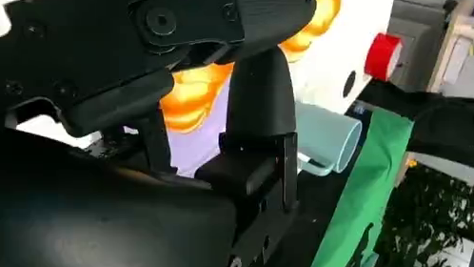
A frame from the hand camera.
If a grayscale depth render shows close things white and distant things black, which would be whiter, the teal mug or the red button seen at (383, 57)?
The teal mug
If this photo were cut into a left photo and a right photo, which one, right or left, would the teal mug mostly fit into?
Right
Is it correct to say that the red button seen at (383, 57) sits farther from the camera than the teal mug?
Yes
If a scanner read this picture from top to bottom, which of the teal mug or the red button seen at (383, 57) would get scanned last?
The teal mug
